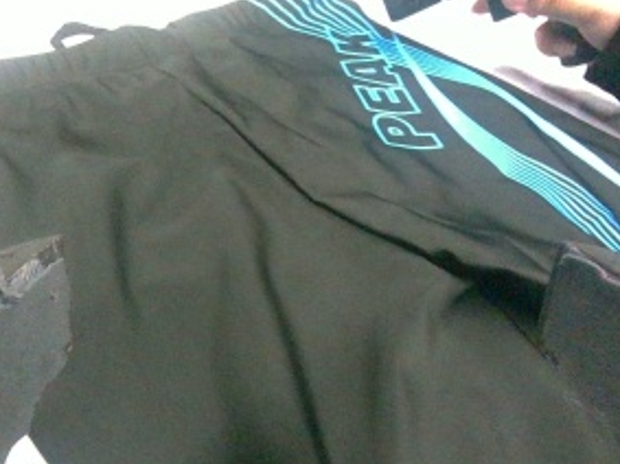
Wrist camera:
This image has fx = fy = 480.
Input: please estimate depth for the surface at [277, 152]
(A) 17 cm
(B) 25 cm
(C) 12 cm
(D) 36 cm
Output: (B)
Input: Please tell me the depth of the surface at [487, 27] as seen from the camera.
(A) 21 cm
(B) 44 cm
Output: (B)
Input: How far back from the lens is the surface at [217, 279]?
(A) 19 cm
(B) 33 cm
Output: (A)
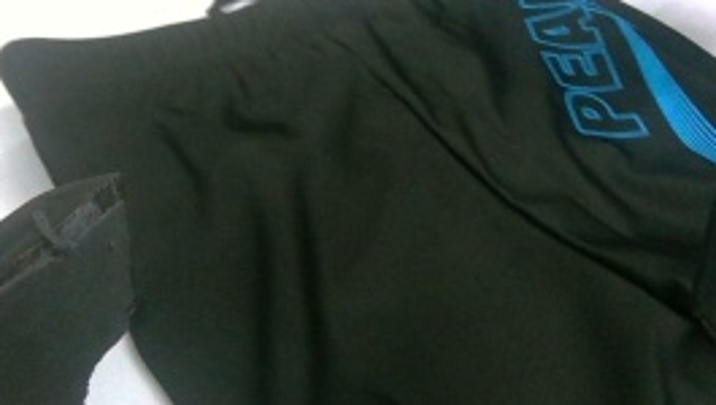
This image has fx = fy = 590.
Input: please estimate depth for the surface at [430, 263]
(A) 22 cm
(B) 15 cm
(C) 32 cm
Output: (A)
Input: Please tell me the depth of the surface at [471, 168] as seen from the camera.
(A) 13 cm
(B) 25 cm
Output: (B)
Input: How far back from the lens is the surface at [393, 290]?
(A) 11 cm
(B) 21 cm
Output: (B)
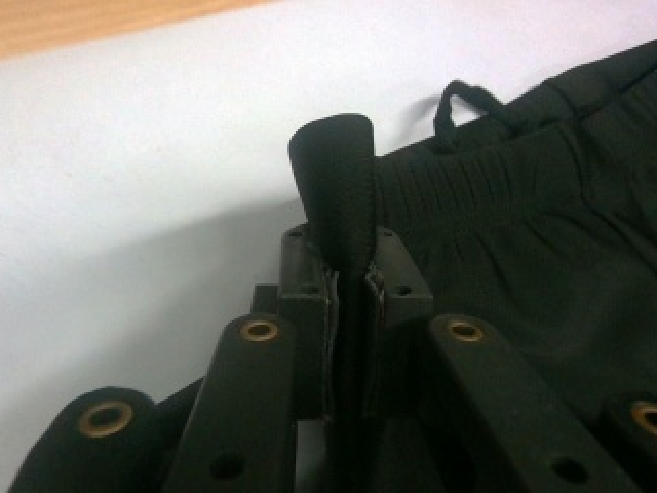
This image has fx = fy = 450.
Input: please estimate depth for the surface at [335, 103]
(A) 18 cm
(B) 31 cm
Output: (A)
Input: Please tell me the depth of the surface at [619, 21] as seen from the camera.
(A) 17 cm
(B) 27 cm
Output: (B)
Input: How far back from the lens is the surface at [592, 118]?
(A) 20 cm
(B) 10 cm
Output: (A)
